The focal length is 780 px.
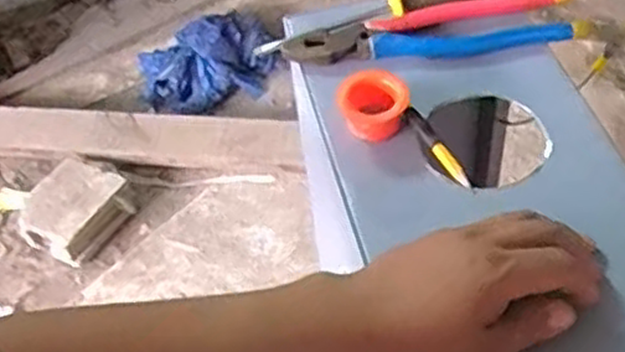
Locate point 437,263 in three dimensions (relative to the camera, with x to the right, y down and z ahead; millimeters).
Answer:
(71, 49, 444)

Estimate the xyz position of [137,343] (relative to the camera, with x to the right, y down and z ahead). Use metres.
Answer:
(-0.081, 0.077, 0.381)

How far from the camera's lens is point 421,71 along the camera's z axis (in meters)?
0.626

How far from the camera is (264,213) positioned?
1793 mm

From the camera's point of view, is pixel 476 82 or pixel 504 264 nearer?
pixel 504 264

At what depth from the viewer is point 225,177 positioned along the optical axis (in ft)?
5.963

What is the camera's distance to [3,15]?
88.88 inches

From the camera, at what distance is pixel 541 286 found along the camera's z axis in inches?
17.46

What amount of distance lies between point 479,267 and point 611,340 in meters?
0.104

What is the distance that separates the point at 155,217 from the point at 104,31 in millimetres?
625

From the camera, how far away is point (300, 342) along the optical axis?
0.417 m

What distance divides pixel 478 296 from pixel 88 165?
153.4 centimetres

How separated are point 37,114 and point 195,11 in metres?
0.510

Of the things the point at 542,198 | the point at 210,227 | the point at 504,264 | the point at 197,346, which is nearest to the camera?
the point at 197,346

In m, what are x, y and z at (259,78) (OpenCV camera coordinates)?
(-0.133, -0.250, 2.000)

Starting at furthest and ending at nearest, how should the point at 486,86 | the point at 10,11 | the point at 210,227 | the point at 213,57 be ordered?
1. the point at 10,11
2. the point at 213,57
3. the point at 210,227
4. the point at 486,86

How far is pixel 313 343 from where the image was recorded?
41.9cm

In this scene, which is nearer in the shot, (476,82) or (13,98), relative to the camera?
(476,82)

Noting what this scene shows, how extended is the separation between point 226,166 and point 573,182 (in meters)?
1.398

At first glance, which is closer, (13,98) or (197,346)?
(197,346)

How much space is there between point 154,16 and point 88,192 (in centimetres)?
64.8

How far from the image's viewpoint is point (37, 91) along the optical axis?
206.8 cm

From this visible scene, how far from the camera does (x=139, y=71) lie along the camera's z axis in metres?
2.032
